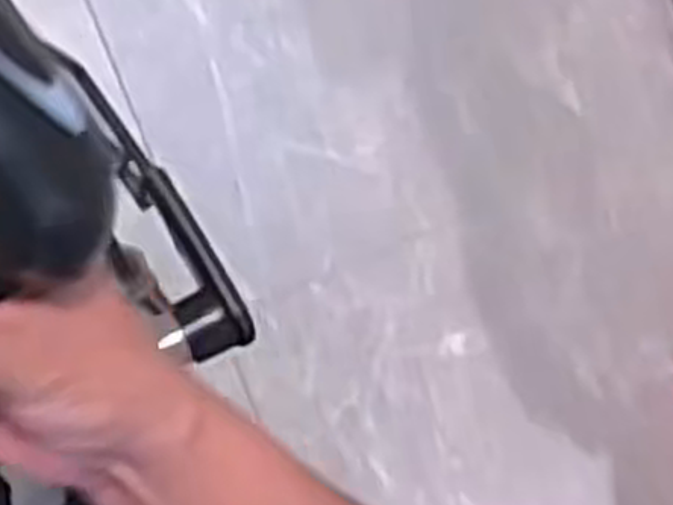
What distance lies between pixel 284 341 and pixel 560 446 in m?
0.352

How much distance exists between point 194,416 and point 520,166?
111.0 cm

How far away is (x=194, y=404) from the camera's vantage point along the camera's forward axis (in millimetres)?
391

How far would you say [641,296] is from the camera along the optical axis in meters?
1.488

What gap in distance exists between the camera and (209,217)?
138.3 cm

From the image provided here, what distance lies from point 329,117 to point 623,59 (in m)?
0.349

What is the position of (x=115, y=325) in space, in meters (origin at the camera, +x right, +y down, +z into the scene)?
(-0.069, 0.023, 0.369)

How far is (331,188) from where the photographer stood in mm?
1411

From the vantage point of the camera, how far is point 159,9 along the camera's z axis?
1358 mm

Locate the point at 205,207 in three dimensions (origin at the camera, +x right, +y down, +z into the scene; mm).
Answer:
(-153, -51, 1383)

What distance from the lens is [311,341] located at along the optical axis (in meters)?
1.412

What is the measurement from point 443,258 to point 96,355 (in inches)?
43.27

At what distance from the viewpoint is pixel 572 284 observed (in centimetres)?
147.7

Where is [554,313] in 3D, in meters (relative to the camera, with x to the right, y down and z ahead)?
(0.252, 0.075, 1.473)

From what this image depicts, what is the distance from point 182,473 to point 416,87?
1079 mm

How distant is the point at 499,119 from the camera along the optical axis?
145.1cm

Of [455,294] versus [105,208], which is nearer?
[105,208]

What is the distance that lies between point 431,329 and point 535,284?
13.5cm

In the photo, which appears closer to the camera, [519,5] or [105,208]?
[105,208]

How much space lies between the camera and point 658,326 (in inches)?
58.99
